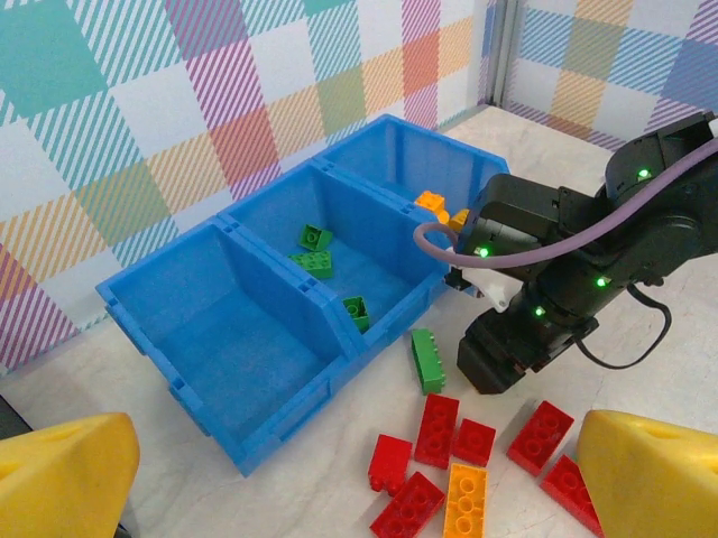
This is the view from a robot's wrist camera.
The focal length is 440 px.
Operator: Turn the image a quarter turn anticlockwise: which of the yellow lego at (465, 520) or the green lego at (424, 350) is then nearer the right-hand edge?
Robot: the yellow lego
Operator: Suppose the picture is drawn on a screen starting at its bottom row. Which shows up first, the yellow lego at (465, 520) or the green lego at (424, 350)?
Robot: the yellow lego
